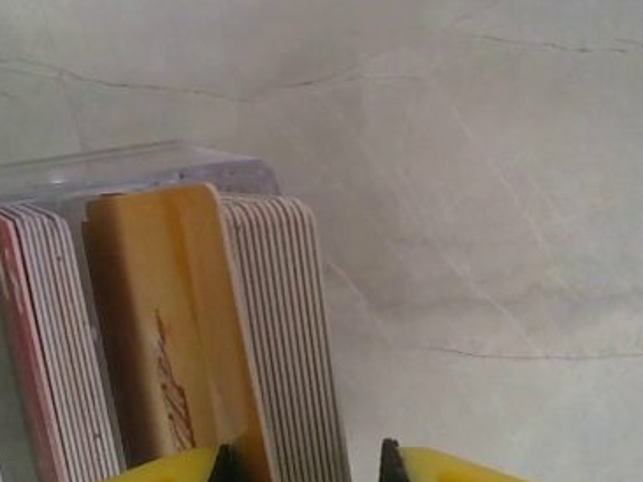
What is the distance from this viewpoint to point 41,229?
0.102 m

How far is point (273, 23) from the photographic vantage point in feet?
0.513

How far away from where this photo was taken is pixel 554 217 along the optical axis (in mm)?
168

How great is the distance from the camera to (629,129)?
164 millimetres

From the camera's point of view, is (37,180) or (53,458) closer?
(53,458)

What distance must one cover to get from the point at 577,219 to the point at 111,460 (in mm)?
119

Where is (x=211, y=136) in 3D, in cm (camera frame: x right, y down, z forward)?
(-2.6, -2.5, 16.1)

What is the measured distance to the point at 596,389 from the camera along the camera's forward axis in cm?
17.7

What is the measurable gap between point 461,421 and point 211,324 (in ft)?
0.347

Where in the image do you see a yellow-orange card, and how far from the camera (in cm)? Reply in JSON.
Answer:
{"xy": [166, 310], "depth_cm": 9.9}

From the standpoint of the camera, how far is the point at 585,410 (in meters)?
0.178

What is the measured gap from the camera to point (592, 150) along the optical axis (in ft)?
0.541

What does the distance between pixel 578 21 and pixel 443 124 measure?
1.51 inches

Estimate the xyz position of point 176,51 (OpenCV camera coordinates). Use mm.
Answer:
(-33, -44, 157)

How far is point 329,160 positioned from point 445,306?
46 millimetres

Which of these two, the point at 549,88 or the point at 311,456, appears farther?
the point at 549,88

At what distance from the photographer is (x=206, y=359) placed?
0.307ft

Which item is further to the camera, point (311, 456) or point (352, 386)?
point (352, 386)
